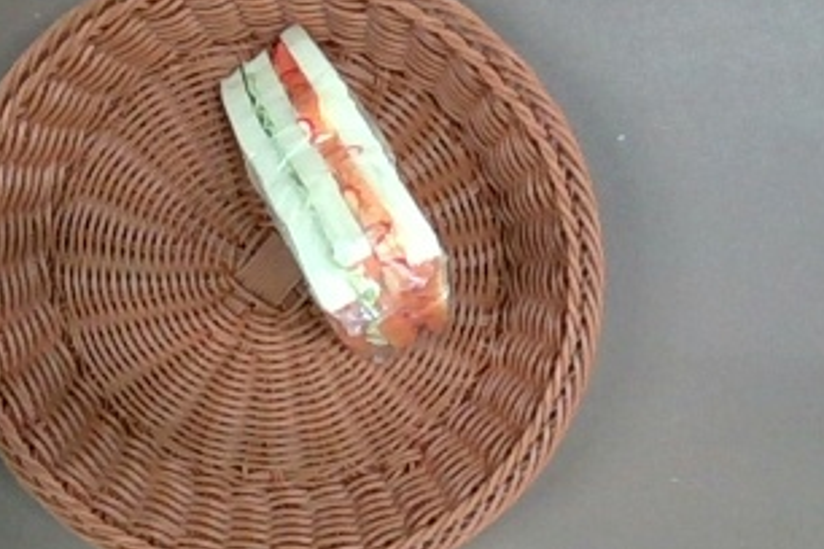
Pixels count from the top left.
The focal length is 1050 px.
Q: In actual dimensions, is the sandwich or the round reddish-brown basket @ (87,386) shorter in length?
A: the sandwich
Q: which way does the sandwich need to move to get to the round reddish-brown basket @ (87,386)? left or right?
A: left
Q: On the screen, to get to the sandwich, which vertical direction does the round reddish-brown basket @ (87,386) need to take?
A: up
